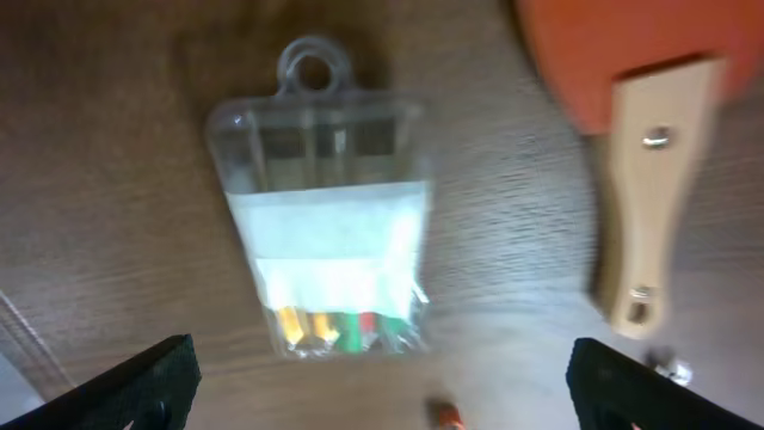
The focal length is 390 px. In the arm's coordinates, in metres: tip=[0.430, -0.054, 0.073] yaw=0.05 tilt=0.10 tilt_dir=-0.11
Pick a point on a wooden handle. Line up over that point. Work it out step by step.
Wooden handle: pixel (664, 100)
Going straight down, the gripper lands at: (366, 260)
Error right in the image ≈ 0.108 m
Error up in the image ≈ 0.051 m
Image right, in the arm's axes = (cos(yaw), sin(yaw)) = (cos(0.05), sin(0.05)) = (0.999, 0.050)
Image up, in the arm's axes = (-sin(yaw), cos(yaw)) = (-0.050, 0.999)
Move = error right · image right + error up · image up = 0.108 · (0.999, 0.050) + 0.051 · (-0.050, 0.999) = (0.105, 0.056) m
New position = tip + move = (0.430, -0.054) + (0.105, 0.056) = (0.535, 0.002) m
Length of the move = √(0.105² + 0.056²) = 0.119 m
Lined up to begin with (within 0.02 m)? 0.119 ≥ 0.02, so no
